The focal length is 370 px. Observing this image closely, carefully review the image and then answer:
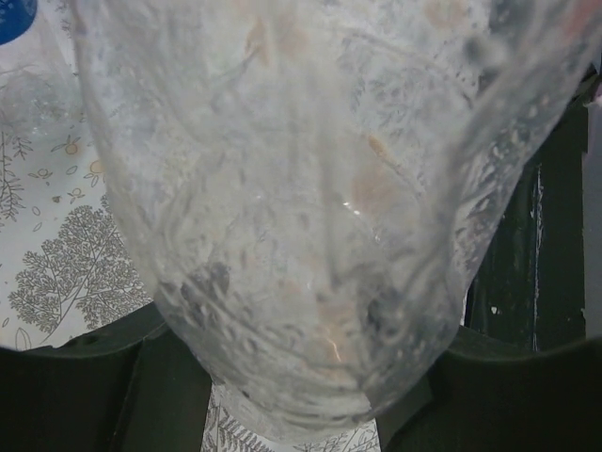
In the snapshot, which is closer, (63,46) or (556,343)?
(63,46)

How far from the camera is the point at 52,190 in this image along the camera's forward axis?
27.0 cm

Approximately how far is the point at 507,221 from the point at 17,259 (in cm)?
41.5

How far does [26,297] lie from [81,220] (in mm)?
62

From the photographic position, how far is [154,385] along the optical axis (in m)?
0.079

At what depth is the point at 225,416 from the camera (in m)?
0.254

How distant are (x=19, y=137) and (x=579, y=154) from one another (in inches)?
21.25

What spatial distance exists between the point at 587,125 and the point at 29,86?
562mm

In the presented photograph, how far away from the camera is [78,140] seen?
284 mm

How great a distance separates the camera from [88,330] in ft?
0.818

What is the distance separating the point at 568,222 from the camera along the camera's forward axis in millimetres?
372

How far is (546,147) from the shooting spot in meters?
0.395

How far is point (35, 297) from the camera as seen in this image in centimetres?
24.8

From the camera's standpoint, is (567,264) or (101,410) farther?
(567,264)

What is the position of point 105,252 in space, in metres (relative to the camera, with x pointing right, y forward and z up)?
(-0.136, 0.266, -0.017)

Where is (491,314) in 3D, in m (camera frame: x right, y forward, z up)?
(0.177, 0.327, -0.075)

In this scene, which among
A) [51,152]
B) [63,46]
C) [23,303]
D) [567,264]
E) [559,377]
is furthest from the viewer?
[567,264]
